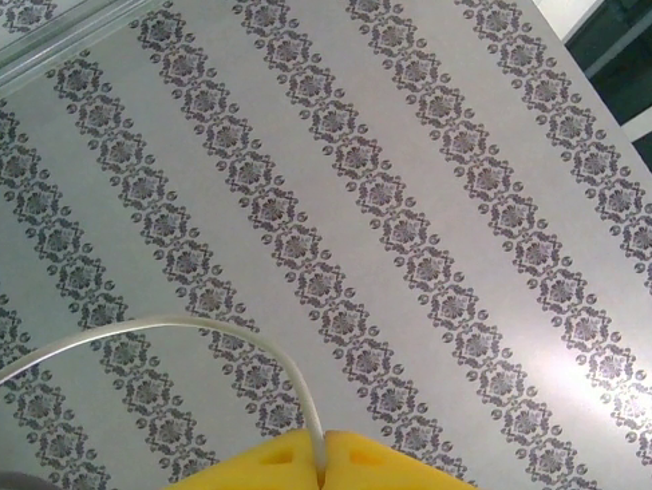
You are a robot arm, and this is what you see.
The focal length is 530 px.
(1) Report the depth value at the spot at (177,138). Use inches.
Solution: 28.4
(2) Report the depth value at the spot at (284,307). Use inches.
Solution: 27.5
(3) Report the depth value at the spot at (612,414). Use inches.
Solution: 27.0
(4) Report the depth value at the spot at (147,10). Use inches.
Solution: 29.1
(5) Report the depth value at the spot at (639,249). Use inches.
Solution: 27.8
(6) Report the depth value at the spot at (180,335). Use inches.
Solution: 27.2
